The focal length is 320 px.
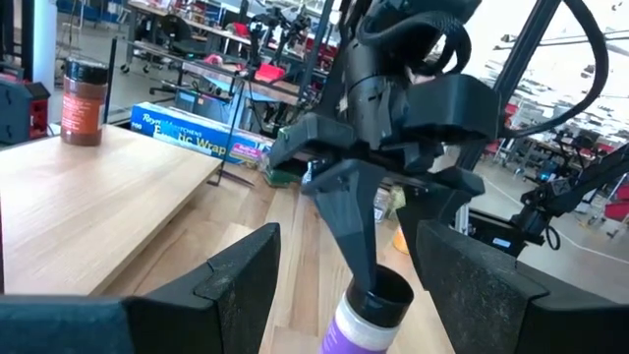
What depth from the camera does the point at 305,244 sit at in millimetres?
459

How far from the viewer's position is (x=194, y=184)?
0.421 metres

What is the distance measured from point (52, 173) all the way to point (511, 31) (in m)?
4.683

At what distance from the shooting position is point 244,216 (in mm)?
473

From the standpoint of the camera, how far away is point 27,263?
0.745ft

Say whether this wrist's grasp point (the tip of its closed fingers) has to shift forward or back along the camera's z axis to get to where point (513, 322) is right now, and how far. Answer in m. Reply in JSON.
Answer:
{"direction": "back", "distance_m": 0.049}

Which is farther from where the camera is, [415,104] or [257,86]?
[257,86]

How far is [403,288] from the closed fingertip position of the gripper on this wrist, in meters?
0.138

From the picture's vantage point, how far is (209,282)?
0.064m

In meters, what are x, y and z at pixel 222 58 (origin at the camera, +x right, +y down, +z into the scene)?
(-0.708, -0.918, 2.396)

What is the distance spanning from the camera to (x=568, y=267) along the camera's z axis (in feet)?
9.330

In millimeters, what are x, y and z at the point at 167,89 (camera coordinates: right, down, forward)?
(-1704, -1032, 3629)

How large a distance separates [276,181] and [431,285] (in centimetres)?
53.0

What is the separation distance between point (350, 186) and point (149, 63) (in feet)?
14.907

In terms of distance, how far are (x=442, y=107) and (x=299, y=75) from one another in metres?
2.496

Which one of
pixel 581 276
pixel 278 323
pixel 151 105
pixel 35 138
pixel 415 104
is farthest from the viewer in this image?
pixel 581 276

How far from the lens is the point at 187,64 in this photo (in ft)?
6.932

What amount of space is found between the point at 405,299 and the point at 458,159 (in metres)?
0.625

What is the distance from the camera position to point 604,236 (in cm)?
407.9

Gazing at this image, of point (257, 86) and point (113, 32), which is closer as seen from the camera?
point (257, 86)

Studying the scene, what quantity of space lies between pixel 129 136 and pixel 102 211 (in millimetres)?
227

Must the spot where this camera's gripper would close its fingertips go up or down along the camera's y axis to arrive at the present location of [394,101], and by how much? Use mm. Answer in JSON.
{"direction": "up", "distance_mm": 74}

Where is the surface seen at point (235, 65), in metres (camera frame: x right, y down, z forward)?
(-0.595, -0.842, 2.333)

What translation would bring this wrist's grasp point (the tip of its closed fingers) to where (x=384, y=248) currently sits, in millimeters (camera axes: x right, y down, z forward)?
(103, 94, 419)

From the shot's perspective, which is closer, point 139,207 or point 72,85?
point 139,207

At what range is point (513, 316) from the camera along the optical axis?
0.060 m

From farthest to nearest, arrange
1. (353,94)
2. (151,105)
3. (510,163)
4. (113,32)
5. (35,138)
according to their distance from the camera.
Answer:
(510,163) → (113,32) → (35,138) → (151,105) → (353,94)
